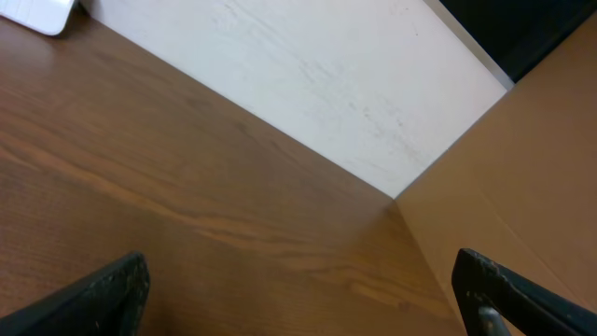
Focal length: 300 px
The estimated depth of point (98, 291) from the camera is 7 centimeters.
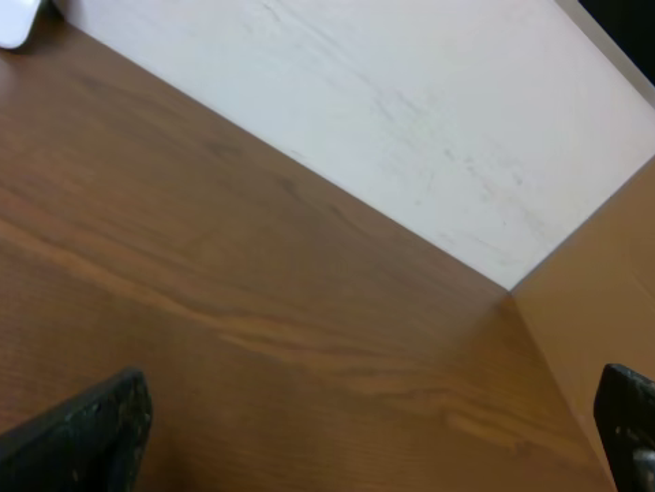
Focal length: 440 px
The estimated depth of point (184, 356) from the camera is 29 centimeters.
